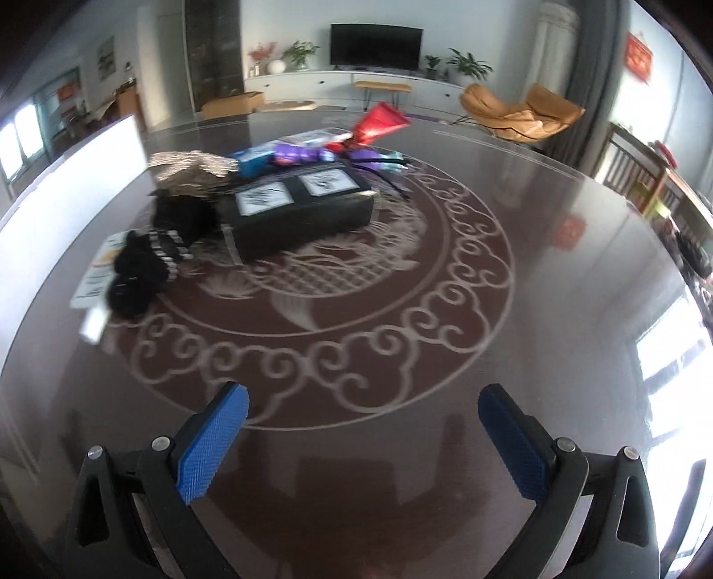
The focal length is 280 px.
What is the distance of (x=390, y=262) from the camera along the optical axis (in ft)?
0.606

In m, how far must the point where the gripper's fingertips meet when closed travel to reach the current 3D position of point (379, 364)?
0.016

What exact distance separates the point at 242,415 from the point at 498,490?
0.126 metres

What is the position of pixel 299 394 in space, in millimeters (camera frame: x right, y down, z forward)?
(-30, 43, 128)

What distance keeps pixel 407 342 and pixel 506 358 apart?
0.062 metres

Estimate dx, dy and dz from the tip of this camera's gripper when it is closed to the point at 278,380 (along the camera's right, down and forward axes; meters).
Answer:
(-0.042, 0.000, 0.002)

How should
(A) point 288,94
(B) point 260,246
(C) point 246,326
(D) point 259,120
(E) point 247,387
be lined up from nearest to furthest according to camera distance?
(E) point 247,387
(C) point 246,326
(B) point 260,246
(D) point 259,120
(A) point 288,94

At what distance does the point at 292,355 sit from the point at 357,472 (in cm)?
6.8

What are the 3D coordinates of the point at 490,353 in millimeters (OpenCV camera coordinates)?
(76, 27, 146)

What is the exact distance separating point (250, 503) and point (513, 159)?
519 mm

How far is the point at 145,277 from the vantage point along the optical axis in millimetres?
137

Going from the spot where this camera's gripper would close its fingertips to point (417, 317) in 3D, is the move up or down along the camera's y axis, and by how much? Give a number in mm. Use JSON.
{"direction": "up", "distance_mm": 30}

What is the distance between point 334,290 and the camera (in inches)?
6.58

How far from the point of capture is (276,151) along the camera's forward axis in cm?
19.6

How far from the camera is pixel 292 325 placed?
5.94 inches

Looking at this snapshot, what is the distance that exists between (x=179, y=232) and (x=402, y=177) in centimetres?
21.9

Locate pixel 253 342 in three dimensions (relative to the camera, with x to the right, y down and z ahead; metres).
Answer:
(-0.059, 0.020, 0.143)

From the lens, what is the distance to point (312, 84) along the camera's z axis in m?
2.041

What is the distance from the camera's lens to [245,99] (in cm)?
190.9

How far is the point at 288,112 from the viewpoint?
436 millimetres

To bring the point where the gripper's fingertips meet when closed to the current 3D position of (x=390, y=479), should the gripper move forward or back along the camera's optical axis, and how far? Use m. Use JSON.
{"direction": "back", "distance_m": 0.024}

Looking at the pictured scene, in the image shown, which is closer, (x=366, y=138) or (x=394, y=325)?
(x=394, y=325)

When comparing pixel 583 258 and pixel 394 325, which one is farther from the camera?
pixel 583 258

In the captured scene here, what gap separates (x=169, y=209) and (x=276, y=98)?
119.17 inches

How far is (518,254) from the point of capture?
0.202 m

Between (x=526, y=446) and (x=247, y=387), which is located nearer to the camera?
(x=526, y=446)

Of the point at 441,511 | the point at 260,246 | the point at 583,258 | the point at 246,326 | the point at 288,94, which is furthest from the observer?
the point at 288,94
